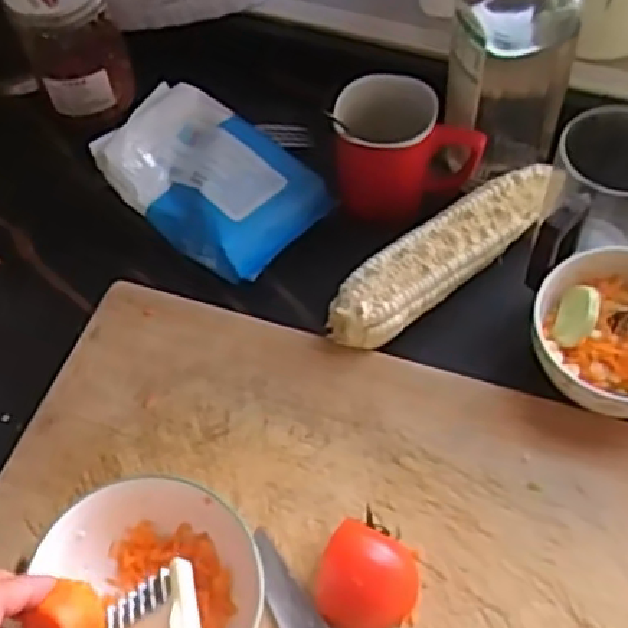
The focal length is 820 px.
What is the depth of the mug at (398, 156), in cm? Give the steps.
Edges: (334, 144), (487, 144)
Real span ~ 11.5 cm
Apparent span = 487 - 334 = 153 px
Depth = focal length * real span / apparent span = 820 * 11.5 / 153 = 61.6 cm
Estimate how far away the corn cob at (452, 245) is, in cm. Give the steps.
Edges: (328, 338), (552, 167)
Real span ~ 20.5 cm
Apparent span = sqrt((552 - 328)**2 + (338 - 167)**2) = 282 px
Depth = focal length * real span / apparent span = 820 * 20.5 / 282 = 59.6 cm
